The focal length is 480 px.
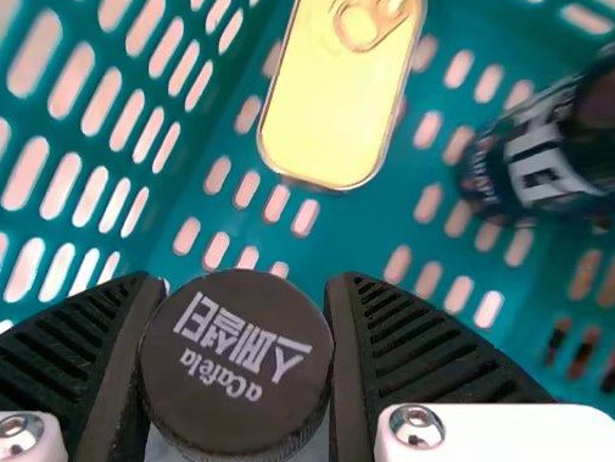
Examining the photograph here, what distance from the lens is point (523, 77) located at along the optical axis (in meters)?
0.26

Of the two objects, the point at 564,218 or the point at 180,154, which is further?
the point at 180,154

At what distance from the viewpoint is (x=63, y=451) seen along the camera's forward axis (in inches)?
2.62

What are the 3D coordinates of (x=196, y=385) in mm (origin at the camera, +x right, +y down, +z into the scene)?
(-21, 29, 88)

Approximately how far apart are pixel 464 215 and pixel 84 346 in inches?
8.42

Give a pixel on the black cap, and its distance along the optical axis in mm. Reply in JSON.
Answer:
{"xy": [238, 367], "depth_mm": 91}

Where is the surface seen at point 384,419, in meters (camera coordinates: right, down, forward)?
(0.011, 0.028, 0.070)

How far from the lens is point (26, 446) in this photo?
0.06 metres

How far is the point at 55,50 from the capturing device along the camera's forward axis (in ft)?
0.45

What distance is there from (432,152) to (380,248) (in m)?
0.06

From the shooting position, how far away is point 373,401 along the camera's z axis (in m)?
0.08

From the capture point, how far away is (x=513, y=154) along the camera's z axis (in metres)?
0.19

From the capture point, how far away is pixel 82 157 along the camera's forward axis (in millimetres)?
169

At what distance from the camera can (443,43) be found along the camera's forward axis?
0.861 ft

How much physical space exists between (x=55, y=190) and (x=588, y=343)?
0.722 ft

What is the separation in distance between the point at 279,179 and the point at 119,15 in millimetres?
120

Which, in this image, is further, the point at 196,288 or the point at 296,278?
the point at 296,278

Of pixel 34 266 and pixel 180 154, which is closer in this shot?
pixel 34 266
